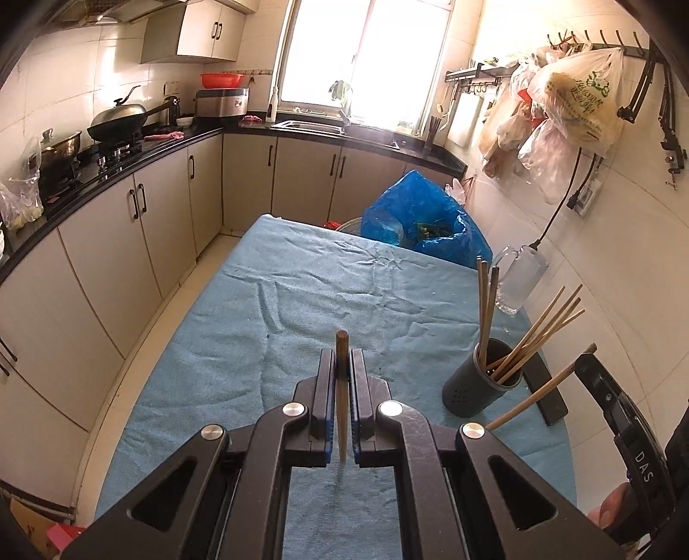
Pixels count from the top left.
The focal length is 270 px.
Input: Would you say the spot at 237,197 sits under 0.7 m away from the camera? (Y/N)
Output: N
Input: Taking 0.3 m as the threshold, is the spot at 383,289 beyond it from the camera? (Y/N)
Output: Y
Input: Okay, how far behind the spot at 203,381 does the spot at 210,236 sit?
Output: Roughly 1.274 m
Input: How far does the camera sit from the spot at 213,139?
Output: Roughly 1.196 m
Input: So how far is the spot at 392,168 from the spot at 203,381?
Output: Roughly 1.403 m
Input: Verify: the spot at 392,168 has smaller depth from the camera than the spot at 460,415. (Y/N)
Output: N
